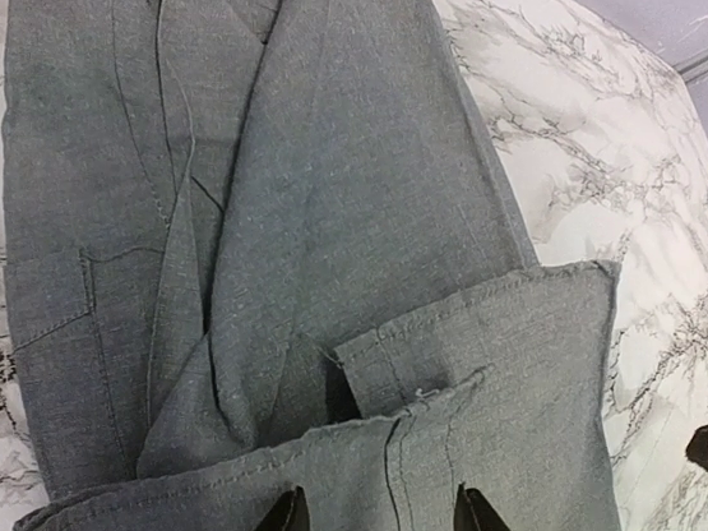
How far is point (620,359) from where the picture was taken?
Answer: From the lens, point (620,359) is about 24.2 cm away.
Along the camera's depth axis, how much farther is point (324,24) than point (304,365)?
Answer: The additional distance from the camera to point (324,24), beyond point (304,365), is 3.8 cm.
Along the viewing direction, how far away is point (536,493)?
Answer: Point (536,493) appears at a camera distance of 16.3 cm.
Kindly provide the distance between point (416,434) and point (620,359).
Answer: As the crow flies, point (416,434) to point (620,359) is 18.4 cm.
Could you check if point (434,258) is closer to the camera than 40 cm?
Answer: yes
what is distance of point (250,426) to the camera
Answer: Point (250,426) is at a depth of 12.3 cm.
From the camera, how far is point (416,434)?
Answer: Seen from the camera, point (416,434) lies at a depth of 14.3 cm.
